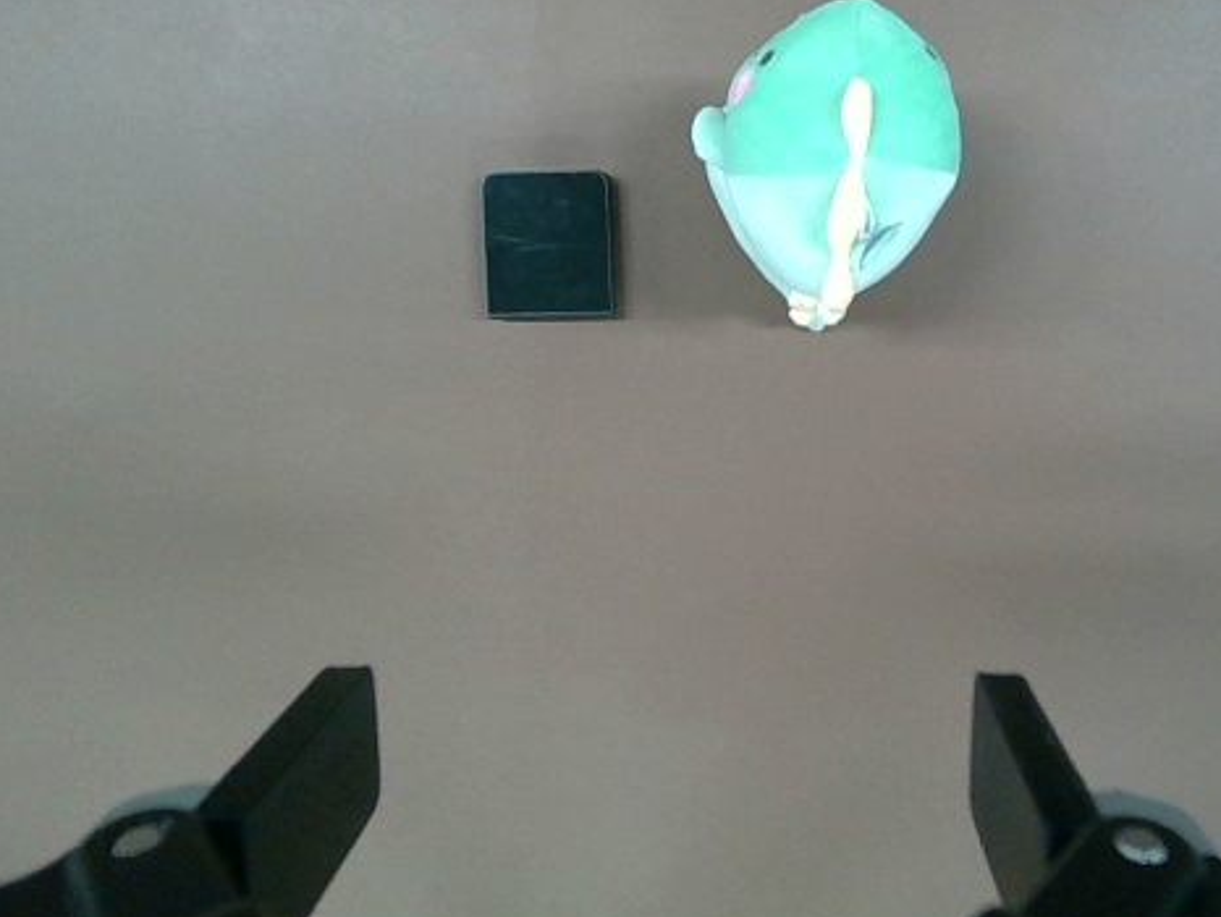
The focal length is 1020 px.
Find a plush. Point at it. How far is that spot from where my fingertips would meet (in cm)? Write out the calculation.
Where the fingertips would meet: pixel (683, 698), depth ≈ 16.4 cm
Plush: pixel (829, 153), depth ≈ 40.5 cm
Ahead = object depth - fingertip depth = 40.5 - 16.4 = 24.1 cm
Right of the fingertips ≈ 4.2 cm
Down from the fingertips ≈ -13.0 cm
Straight-line distance = sqrt(ahead^2 + right^2 + down^2) = sqrt(24.1^2 + 4.2^2 + (-13.0)^2) = 27.7 cm
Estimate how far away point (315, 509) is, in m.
0.615
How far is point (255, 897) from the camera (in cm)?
11.6
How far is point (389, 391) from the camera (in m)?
0.605
